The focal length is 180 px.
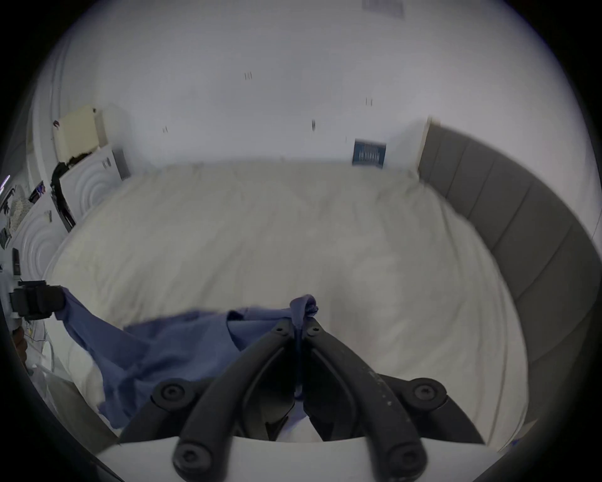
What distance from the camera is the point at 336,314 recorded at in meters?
0.276

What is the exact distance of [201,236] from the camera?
40.9cm

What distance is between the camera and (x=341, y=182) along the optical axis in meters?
0.636

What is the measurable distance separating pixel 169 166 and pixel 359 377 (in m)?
1.364

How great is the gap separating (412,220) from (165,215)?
78.0 cm

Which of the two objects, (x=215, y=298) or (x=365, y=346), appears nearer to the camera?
(x=365, y=346)

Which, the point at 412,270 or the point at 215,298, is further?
the point at 412,270

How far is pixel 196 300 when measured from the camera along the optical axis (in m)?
0.285

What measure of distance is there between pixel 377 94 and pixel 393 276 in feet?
2.861

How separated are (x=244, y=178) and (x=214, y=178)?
14.9cm

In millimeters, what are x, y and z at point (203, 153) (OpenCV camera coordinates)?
(-617, -552, 926)

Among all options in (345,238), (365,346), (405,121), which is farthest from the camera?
(405,121)

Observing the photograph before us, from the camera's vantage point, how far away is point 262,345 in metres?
0.075

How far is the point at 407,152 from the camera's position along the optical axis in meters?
0.797

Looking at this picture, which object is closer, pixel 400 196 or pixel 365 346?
pixel 365 346

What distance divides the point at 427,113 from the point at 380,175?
19.95 inches

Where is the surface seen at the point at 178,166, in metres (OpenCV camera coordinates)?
(-0.779, -0.480, 0.894)

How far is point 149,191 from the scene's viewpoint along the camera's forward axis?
645 millimetres

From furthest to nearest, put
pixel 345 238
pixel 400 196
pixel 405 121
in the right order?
pixel 405 121 > pixel 400 196 > pixel 345 238

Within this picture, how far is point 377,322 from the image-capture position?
25.9 centimetres

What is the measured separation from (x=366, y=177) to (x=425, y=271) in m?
0.495

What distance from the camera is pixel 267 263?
0.352 metres

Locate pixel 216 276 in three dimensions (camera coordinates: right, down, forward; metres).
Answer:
(-0.169, 0.070, 0.326)
